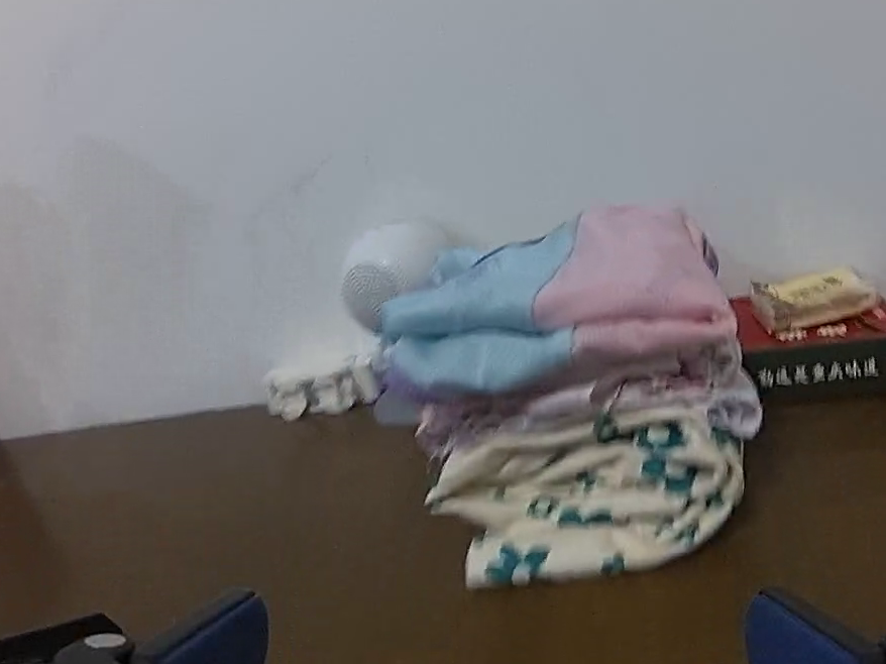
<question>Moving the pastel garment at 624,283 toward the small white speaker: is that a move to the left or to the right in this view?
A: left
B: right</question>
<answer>A: left</answer>
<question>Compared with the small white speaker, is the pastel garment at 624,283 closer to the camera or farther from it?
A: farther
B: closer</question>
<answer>B: closer</answer>
